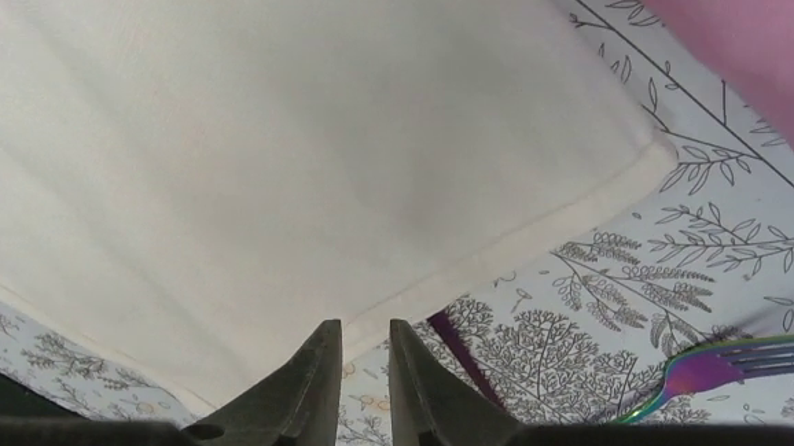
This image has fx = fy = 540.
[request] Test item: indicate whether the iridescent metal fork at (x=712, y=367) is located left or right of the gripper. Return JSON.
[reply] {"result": "right"}
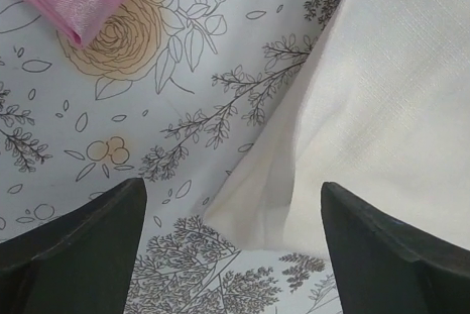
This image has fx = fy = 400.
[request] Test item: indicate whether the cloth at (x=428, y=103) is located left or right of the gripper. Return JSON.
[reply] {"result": "right"}
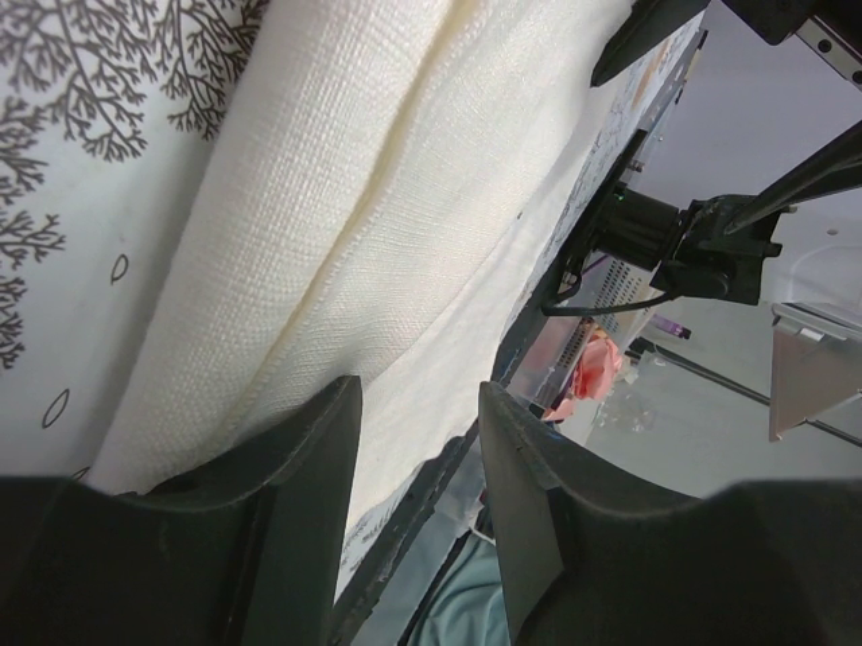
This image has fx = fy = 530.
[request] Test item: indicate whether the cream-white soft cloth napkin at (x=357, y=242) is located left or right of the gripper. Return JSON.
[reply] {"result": "left"}
